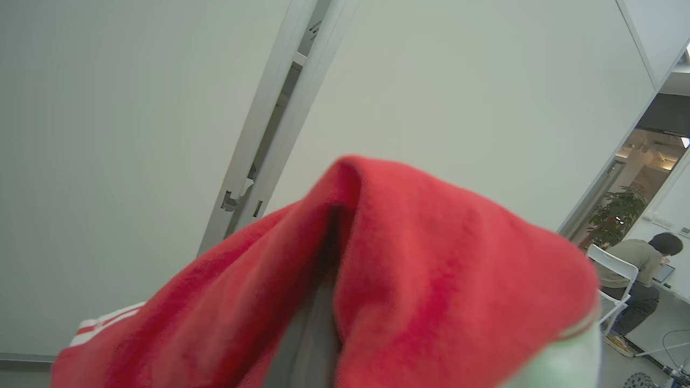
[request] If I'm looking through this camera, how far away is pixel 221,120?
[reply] 40.8 cm
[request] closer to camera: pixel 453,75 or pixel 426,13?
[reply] Pixel 426,13
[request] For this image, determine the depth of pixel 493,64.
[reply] 51.4 cm
